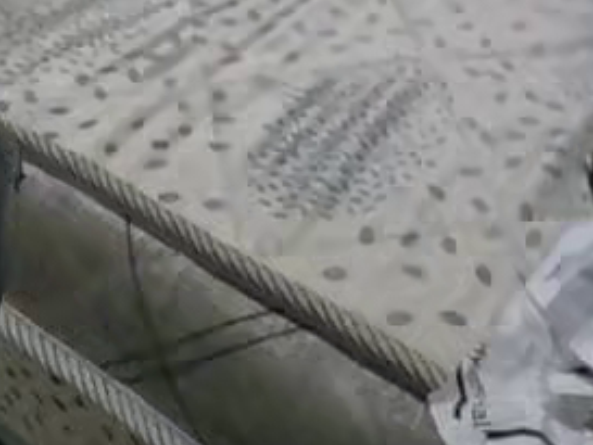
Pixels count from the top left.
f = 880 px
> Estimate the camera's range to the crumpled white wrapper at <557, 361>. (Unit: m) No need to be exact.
0.26 m
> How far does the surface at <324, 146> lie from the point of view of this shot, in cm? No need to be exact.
35 cm
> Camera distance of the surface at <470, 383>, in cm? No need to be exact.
26 cm
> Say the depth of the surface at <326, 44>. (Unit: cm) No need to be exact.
40 cm
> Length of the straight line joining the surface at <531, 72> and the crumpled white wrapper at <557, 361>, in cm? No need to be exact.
17 cm
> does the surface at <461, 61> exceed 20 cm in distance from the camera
yep
